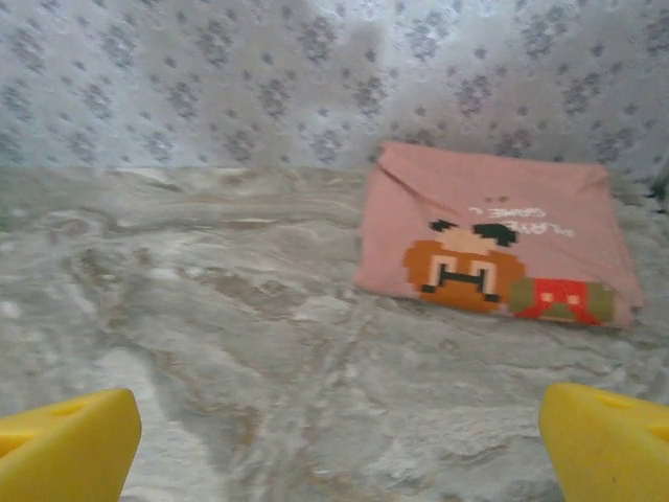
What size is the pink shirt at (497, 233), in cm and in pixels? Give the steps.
True size ≈ 25.2 cm
Edges: (364, 219), (626, 247)
Apparent size = √((626 − 364)² + (247 − 219)²) = 263 px
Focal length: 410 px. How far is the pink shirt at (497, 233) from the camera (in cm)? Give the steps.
Depth = focal length × true size / apparent size = 410 × 25.2 / 263 = 39.3 cm
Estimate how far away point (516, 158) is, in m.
0.51
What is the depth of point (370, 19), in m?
0.42
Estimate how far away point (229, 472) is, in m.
0.29
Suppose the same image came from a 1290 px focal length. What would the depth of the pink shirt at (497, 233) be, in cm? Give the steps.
Depth = focal length × true size / apparent size = 1290 × 25.2 / 263 = 123.6 cm
